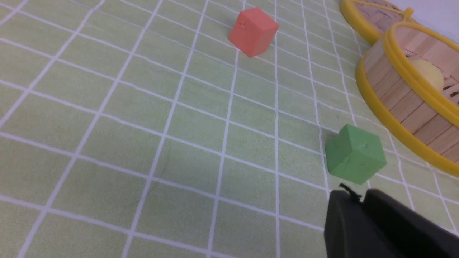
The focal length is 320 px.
Q: Quick check: width of the green cube at pixel <356, 158>?
A. 17.7 cm
B. 5.4 cm
C. 9.8 cm
A: B.
Q: Give me the depth of the green cube at pixel <356, 158>.
A. 27.7 cm
B. 47.0 cm
C. 16.3 cm
A: A.
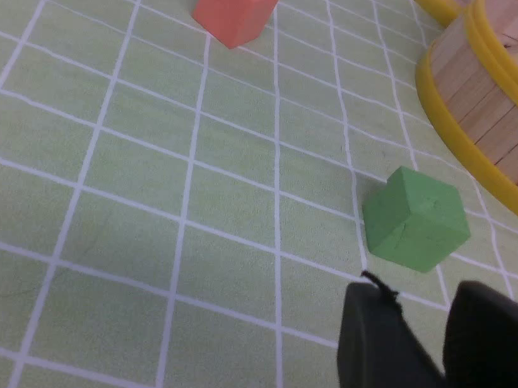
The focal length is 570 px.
Q: Give me the depth of the green cube at pixel <416, 224>.
A. 152.8 cm
B. 27.6 cm
C. 48.8 cm
D. 86.4 cm
A: B.
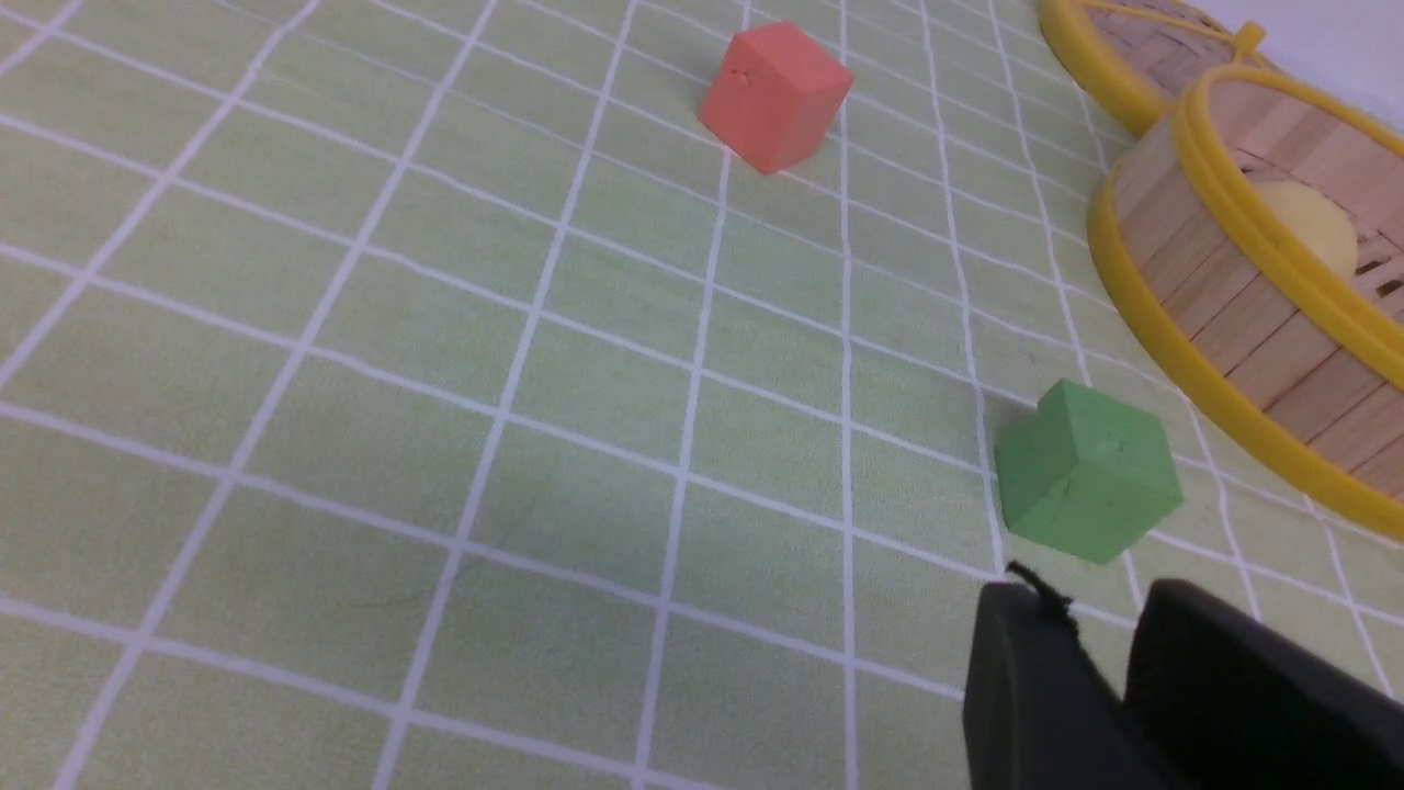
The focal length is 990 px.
Q: Give me the depth of the green cube at pixel <1089, 481>.
A. 17.0 cm
B. 44.8 cm
C. 27.6 cm
A: C.
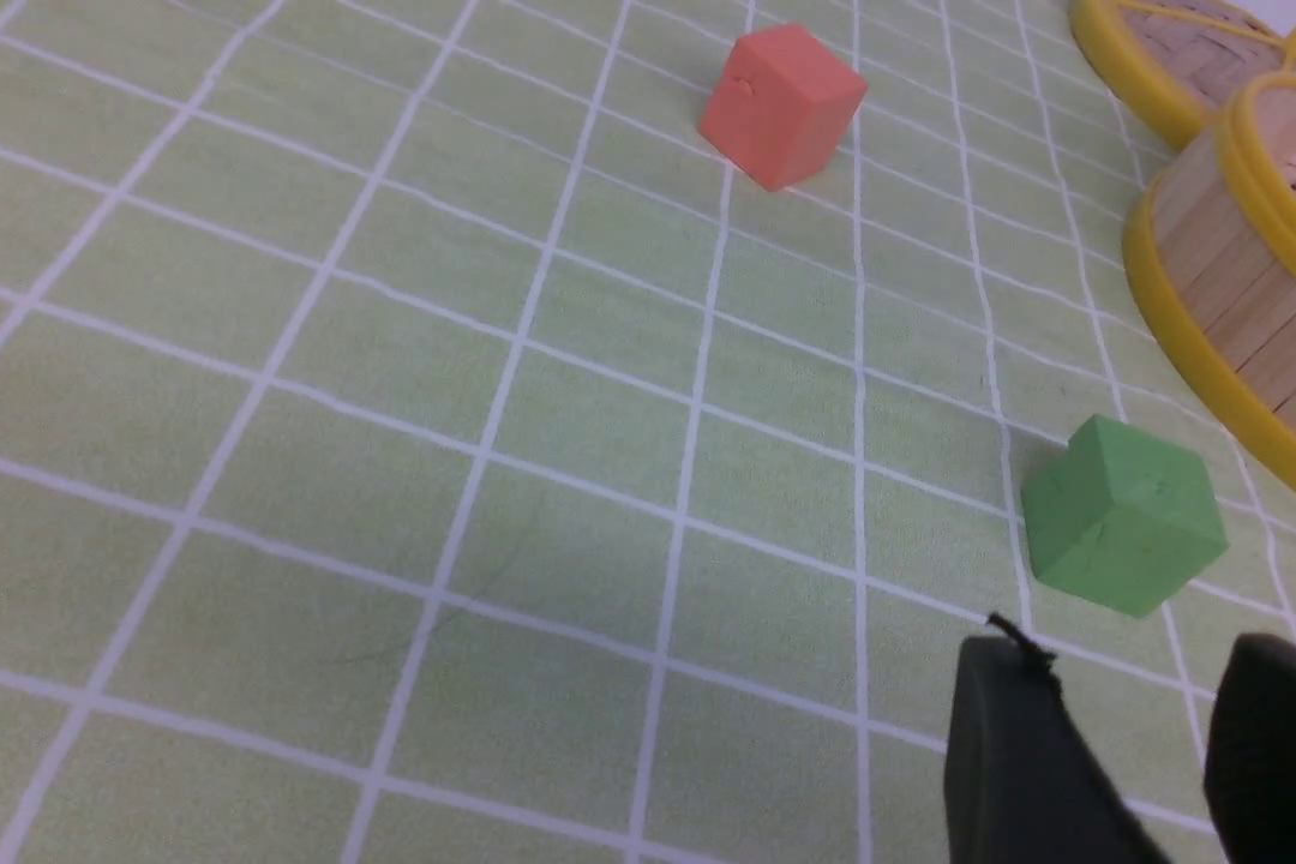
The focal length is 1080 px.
Q: Give me the depth of the green cube at pixel <1125, 523>.
A. 13.4 cm
B. 27.6 cm
A: B.
